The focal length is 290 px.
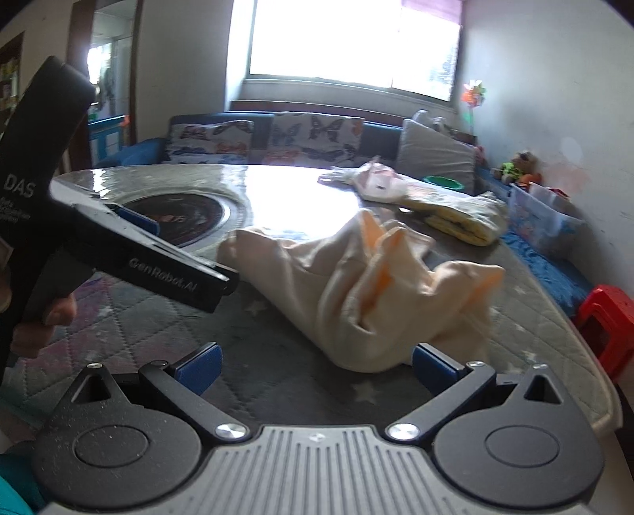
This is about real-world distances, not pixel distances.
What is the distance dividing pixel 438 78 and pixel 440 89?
0.124 m

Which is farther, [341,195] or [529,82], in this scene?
[529,82]

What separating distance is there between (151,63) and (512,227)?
275.3 centimetres

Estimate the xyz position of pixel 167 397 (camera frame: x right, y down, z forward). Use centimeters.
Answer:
(-4.0, 3.3, 6.7)

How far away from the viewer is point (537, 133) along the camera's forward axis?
1369 mm

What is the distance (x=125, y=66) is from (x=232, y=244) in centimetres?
459.4

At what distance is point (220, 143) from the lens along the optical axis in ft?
5.753

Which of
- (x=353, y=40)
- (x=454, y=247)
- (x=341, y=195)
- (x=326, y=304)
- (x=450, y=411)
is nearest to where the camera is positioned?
(x=450, y=411)

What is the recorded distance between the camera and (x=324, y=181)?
615 millimetres

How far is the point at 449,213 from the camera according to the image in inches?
17.69

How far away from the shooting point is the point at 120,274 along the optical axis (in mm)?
114

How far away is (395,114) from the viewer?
95.59 inches

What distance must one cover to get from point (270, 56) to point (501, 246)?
279.1 centimetres

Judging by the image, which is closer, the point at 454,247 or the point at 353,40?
the point at 454,247

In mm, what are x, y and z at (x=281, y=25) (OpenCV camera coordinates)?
(-338, -2350, 2033)

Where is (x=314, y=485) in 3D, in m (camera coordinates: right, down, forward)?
(-0.001, 0.038, 0.042)

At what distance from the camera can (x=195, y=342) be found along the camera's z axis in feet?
0.730

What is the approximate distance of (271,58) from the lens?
7.335ft

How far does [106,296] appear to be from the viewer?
0.817ft

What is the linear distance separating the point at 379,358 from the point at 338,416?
0.051 meters

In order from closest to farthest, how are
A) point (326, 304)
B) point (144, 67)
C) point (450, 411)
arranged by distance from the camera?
point (450, 411) → point (326, 304) → point (144, 67)

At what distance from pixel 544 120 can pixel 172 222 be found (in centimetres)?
209.9

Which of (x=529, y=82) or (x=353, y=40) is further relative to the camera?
(x=353, y=40)
